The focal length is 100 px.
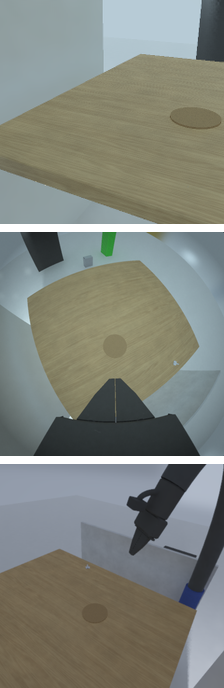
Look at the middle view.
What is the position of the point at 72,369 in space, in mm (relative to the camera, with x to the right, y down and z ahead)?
(-168, 106, 383)

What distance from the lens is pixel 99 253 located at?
1.461 metres

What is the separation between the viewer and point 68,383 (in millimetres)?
370

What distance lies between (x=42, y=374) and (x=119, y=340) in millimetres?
598

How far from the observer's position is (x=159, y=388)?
2.465ft

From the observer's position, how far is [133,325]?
1.493ft

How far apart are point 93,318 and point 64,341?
166 mm

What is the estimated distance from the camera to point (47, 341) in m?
0.388

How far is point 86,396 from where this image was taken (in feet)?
1.211

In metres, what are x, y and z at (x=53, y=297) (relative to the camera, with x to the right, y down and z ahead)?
(-0.318, -0.251, 0.429)

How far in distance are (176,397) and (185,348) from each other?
336mm

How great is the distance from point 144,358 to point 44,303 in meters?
0.596

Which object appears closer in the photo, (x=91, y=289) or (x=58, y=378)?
(x=58, y=378)

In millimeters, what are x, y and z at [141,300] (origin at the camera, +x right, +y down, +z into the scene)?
(160, -240, 492)

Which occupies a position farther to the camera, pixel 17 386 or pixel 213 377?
pixel 213 377

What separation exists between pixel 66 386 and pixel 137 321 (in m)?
0.444

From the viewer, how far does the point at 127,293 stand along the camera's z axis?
48.9 centimetres

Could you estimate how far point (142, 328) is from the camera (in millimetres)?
459

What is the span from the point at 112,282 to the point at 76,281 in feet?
0.668

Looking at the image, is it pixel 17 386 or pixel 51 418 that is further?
pixel 51 418

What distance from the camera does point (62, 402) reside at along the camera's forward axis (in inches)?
13.67
